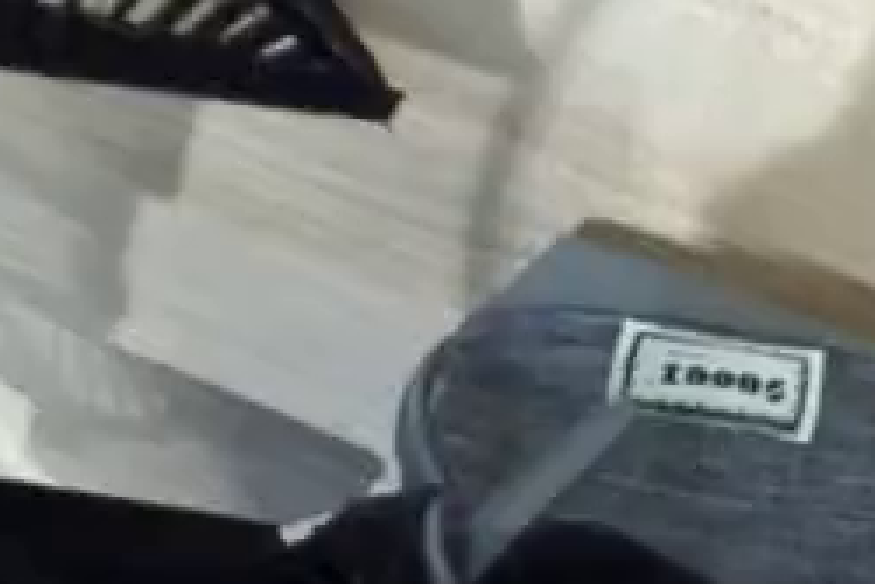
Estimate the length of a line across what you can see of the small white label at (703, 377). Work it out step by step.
True span ≈ 3.7 cm
Opposite edges: (612, 362), (820, 397)
Span in the image = √((820 − 612)² + (397 − 362)²) = 211 px
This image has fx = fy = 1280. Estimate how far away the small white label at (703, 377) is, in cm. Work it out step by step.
Distance = focal length × true span / span in the image = 1280 × 3.7 / 211 = 22.4 cm
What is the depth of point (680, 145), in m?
0.268
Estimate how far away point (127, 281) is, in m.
0.318
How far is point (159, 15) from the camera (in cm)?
19.7
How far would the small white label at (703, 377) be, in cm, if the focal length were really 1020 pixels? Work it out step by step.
Distance = focal length × true span / span in the image = 1020 × 3.7 / 211 = 17.9 cm
